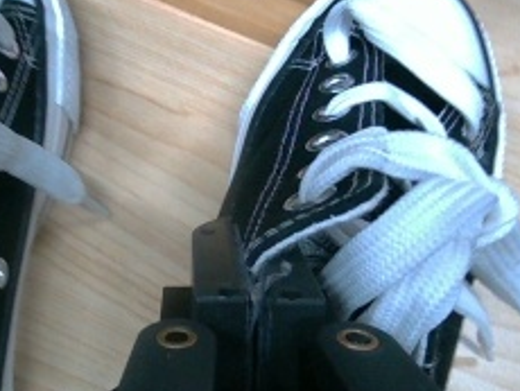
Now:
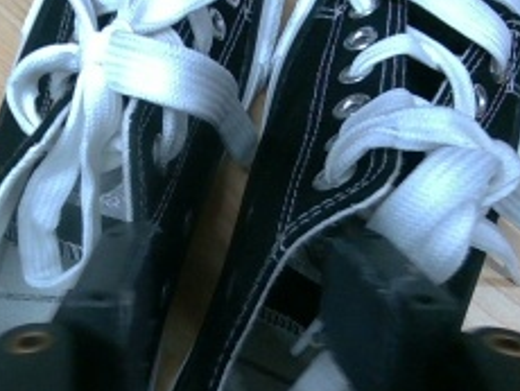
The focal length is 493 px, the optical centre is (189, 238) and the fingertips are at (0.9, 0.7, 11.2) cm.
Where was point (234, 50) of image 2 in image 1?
[22, 97]
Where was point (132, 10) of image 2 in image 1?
out of view
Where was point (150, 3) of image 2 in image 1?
out of view
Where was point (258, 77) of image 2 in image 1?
[63, 118]
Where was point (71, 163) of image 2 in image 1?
out of view
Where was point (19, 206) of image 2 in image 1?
out of view
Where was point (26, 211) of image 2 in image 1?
out of view
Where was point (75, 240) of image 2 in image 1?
out of view
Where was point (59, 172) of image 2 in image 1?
out of view
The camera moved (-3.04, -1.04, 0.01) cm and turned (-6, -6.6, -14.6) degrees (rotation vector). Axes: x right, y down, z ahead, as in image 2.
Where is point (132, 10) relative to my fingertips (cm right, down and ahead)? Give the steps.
Match in image 1: out of view, so can't triangulate
Depth by eye ~ 10.2 cm
Right of the camera = (x - centre x) * depth / focal length = (132 - 189) * 10.2 / 493 = -1.2 cm
Down from the camera = (y - centre y) * depth / focal length = (10 - 238) * 10.2 / 493 = -4.7 cm
From the fingertips = (right, down, depth) - fingertips = (-1.2, -4.7, 10.2) - (0.9, 0.7, 11.2) = (-2.1, -5.4, -1.0) cm
Between the fingers? no
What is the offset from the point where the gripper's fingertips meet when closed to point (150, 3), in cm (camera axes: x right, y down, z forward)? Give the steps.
Match in image 1: out of view, so can't triangulate
Depth by eye ~ 10.1 cm
Right of the camera = (x - centre x) * depth / focal length = (150 - 189) * 10.1 / 493 = -0.8 cm
Down from the camera = (y - centre y) * depth / focal length = (3 - 238) * 10.1 / 493 = -4.8 cm
From the fingertips = (right, down, depth) - fingertips = (-0.8, -4.8, 10.1) - (0.9, 0.7, 11.2) = (-1.7, -5.5, -1.1) cm
Between the fingers? no
